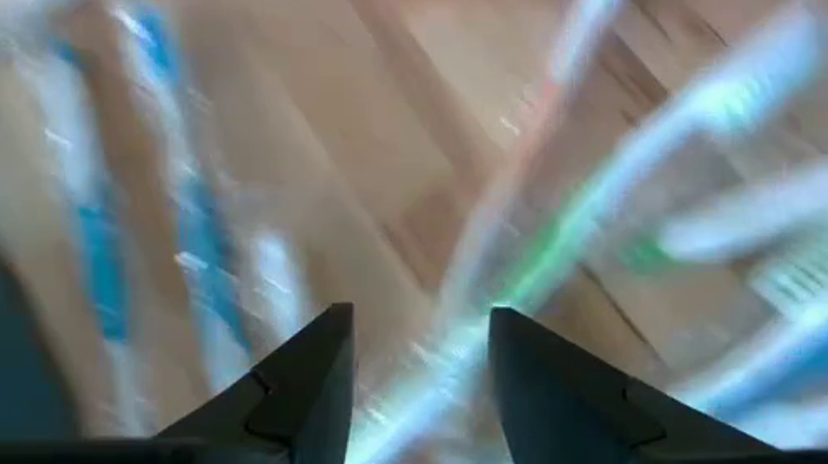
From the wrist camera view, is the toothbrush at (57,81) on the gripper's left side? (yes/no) Yes
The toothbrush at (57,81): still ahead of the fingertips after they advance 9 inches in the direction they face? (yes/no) No
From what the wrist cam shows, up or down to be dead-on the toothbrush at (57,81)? Up
